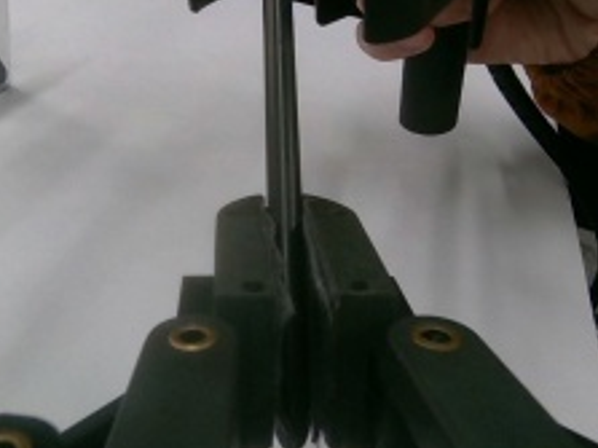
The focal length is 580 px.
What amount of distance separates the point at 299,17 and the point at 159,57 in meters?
0.161

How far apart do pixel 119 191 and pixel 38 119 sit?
0.069m

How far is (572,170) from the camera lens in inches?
14.52

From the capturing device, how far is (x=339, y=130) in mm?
339

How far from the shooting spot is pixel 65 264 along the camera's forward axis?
0.668 feet

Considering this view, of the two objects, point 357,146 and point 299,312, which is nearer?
point 299,312

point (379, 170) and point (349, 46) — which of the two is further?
point (349, 46)

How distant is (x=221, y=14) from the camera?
447mm

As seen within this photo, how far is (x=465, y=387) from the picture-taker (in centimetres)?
6.5

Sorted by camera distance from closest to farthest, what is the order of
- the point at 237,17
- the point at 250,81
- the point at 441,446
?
the point at 441,446
the point at 250,81
the point at 237,17

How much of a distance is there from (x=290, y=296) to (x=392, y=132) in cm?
27.3

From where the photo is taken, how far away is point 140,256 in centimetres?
21.7

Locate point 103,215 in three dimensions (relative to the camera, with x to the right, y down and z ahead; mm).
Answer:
(-80, -3, 230)

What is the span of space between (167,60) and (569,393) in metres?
0.281

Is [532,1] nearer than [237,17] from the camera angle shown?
Yes

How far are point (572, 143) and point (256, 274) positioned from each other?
12.91 inches

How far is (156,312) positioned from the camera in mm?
198

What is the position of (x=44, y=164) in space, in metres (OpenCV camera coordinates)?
(-0.113, -0.026, 0.246)

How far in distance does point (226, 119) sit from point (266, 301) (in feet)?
0.826

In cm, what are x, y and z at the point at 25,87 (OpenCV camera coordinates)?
(-14.7, -7.4, 29.4)

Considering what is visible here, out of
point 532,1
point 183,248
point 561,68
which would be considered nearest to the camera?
point 183,248

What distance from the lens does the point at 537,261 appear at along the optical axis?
0.921 feet

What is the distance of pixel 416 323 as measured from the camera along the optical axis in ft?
0.251
